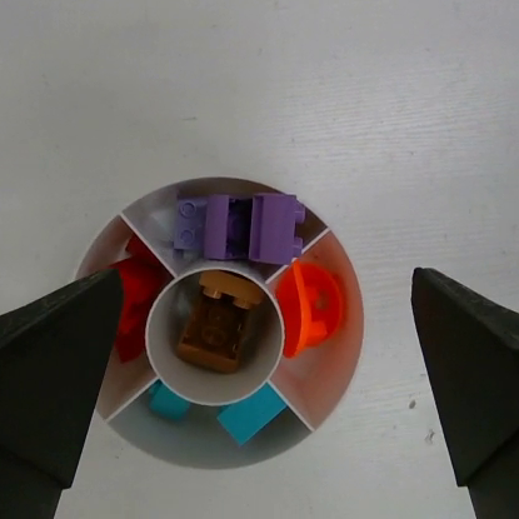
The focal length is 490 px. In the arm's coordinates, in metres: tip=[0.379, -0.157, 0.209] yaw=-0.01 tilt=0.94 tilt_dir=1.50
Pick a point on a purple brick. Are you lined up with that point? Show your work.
Purple brick: pixel (226, 224)
Where the gripper would land if lowered vertically: (254, 270)
Offset right in the image ≈ -0.013 m
Offset up in the image ≈ 0.022 m
Image right, in the arm's axes = (cos(yaw), sin(yaw)) = (cos(-0.01), sin(-0.01)) = (1.000, -0.010)
Image up, in the arm's axes = (-sin(yaw), cos(yaw)) = (0.010, 1.000)
Move = offset right · image right + offset up · image up = -0.013 · (1.000, -0.010) + 0.022 · (0.010, 1.000) = (-0.013, 0.022) m
Goal = tip + move = (0.379, -0.157) + (-0.013, 0.022) = (0.366, -0.135) m
Length of the move = √((-0.013)² + 0.022²) = 0.026 m
Lined up (within 0.02 m)? 0.026 ≥ 0.02, so no
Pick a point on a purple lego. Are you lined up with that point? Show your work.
Purple lego: pixel (277, 213)
Where the gripper would land if lowered vertically: (254, 270)
Offset right in the image ≈ 0.010 m
Offset up in the image ≈ 0.025 m
Image right, in the arm's axes = (cos(yaw), sin(yaw)) = (cos(-0.01), sin(-0.01)) = (1.000, -0.010)
Image up, in the arm's axes = (-sin(yaw), cos(yaw)) = (0.010, 1.000)
Move = offset right · image right + offset up · image up = 0.010 · (1.000, -0.010) + 0.025 · (0.010, 1.000) = (0.010, 0.025) m
Goal = tip + move = (0.379, -0.157) + (0.010, 0.025) = (0.389, -0.132) m
Length of the move = √(0.010² + 0.025²) = 0.027 m
Lined up (within 0.02 m)? 0.027 ≥ 0.02, so no
